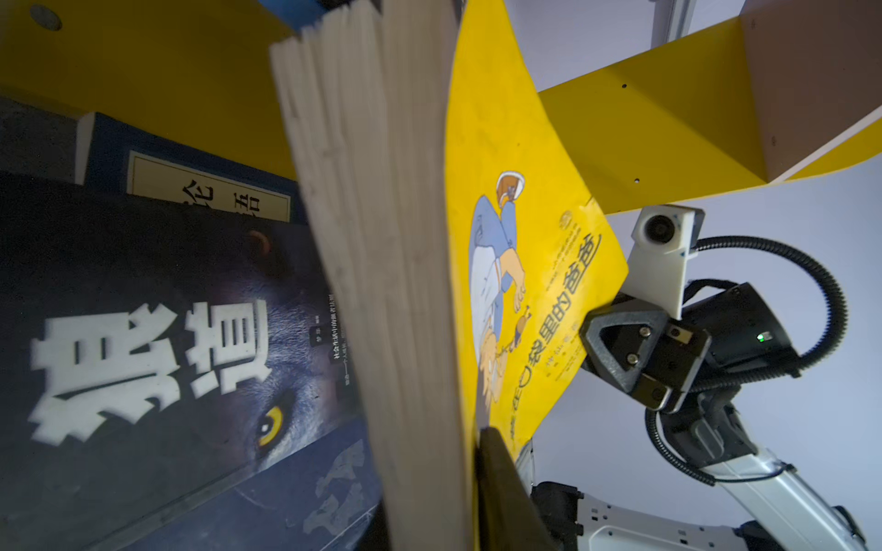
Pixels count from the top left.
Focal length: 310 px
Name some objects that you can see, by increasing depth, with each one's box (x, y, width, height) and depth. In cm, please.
blue book: [74, 112, 232, 111]; 15.3 cm
yellow shelf: [540, 18, 225, 195]; 40.3 cm

